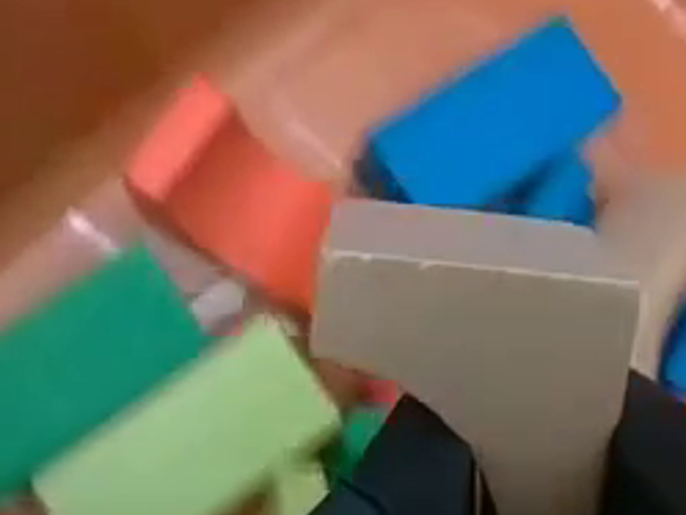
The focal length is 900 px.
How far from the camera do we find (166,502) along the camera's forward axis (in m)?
0.20

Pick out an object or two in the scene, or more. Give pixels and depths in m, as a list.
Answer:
- tan block (486,340): 0.084 m

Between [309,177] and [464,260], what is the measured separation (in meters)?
0.16

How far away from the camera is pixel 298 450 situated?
0.20 metres

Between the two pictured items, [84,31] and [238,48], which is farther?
[238,48]

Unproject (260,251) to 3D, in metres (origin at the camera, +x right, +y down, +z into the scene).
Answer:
(-0.019, -0.001, 0.217)

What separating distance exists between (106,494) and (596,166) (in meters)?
0.15

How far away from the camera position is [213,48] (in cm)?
23.9

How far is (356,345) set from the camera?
3.42 inches

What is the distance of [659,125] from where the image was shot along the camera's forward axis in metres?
0.25

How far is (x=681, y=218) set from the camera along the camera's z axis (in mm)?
212

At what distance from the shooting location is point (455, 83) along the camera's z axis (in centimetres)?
21.7

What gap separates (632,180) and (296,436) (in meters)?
0.11

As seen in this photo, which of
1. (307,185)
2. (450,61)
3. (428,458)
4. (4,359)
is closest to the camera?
(428,458)

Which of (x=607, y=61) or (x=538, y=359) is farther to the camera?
(x=607, y=61)

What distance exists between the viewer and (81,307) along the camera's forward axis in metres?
0.20

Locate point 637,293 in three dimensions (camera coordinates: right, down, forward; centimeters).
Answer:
(2.8, 0.3, 8.2)

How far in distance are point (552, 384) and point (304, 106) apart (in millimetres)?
169
